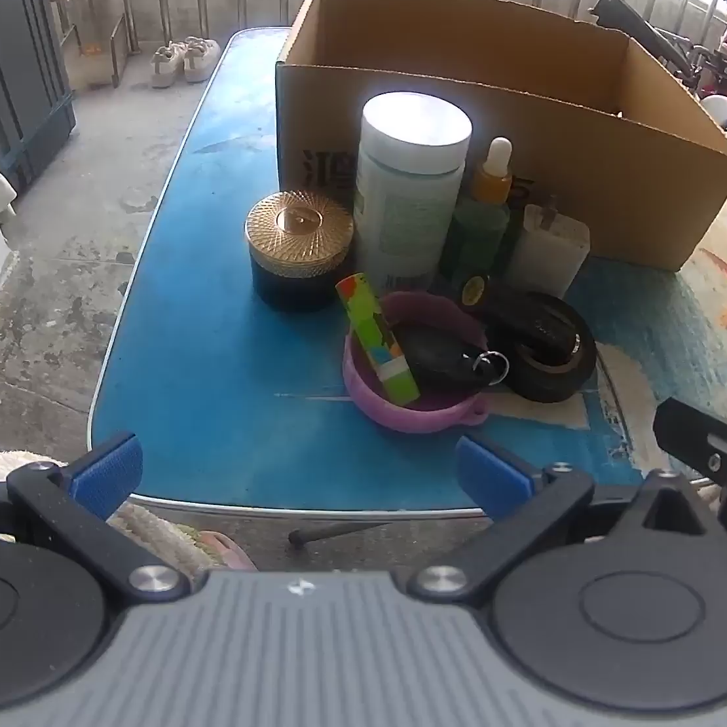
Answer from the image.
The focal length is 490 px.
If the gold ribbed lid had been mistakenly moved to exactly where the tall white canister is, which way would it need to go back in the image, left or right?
left

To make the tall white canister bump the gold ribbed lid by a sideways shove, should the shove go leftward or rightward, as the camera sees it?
leftward

